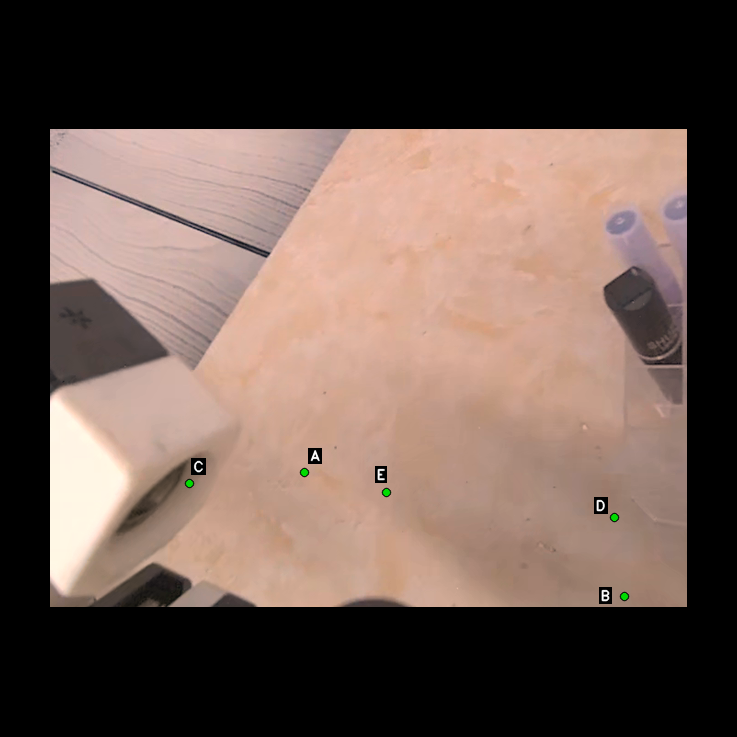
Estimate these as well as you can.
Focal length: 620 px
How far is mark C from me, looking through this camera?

Around 119 mm

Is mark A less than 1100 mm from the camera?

Yes

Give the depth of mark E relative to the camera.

Around 403 mm

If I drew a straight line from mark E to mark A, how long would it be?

Around 82 mm

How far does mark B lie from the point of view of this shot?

Around 291 mm

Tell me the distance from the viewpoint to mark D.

Around 308 mm

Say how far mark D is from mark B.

Around 33 mm

